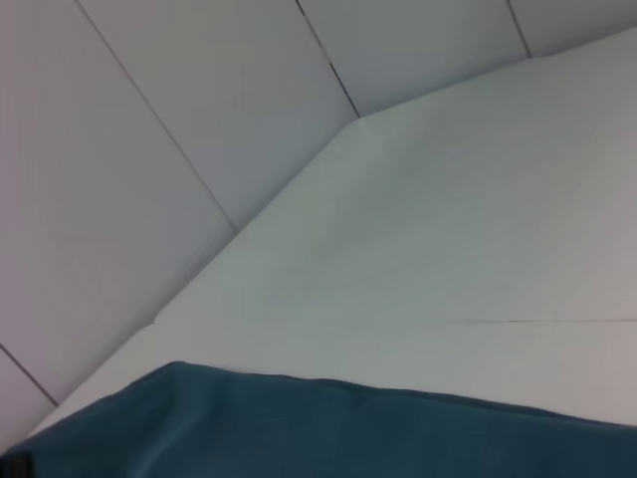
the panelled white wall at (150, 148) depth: 94 centimeters
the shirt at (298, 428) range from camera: 48 centimeters
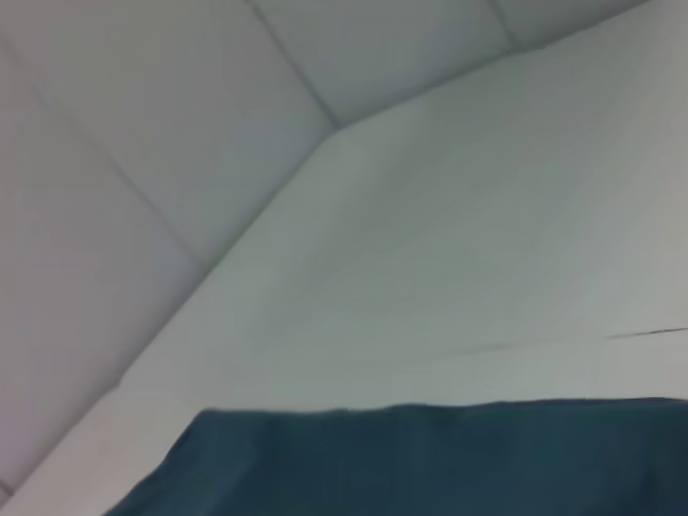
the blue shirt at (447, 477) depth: 45 centimeters
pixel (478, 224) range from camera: 70 centimeters
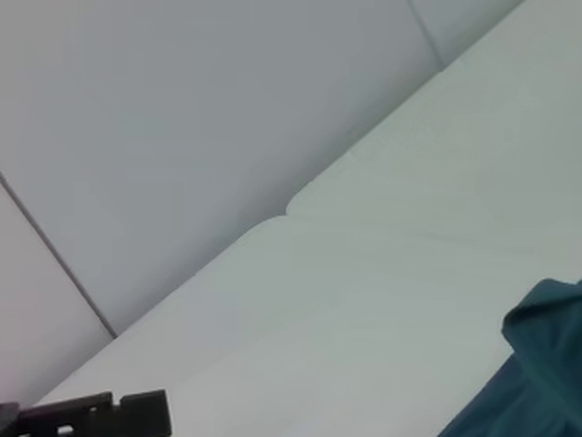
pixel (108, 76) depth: 80 centimeters
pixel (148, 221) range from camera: 83 centimeters
